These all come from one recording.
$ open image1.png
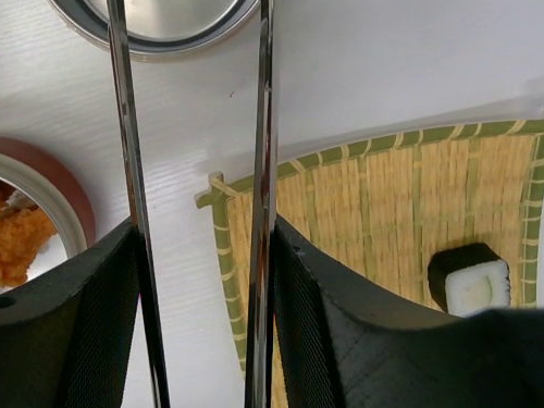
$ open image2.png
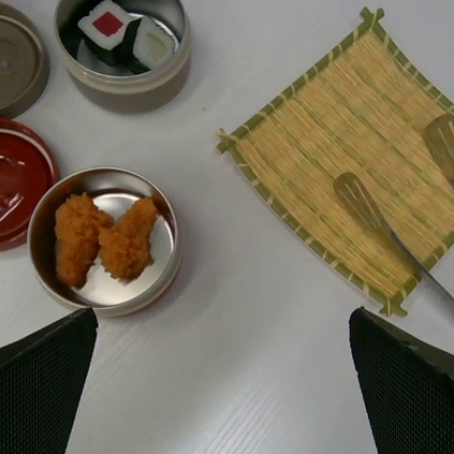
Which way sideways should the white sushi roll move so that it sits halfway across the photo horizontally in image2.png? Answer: right
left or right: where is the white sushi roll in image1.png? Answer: right
